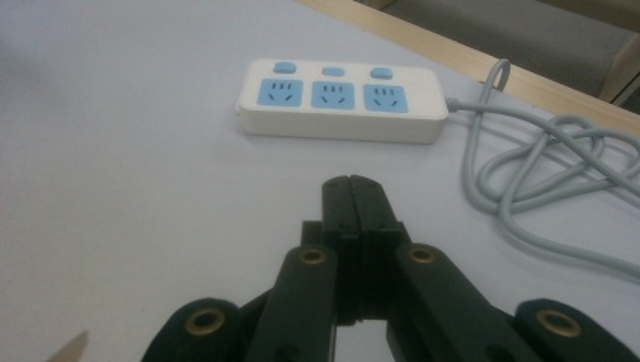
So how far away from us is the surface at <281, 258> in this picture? ~211 millimeters
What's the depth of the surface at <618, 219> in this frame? ~242 millimeters
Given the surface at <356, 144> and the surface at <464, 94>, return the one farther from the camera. The surface at <464, 94>
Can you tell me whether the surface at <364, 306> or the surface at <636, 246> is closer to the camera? The surface at <364, 306>
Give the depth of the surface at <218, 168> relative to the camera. ~253 millimeters
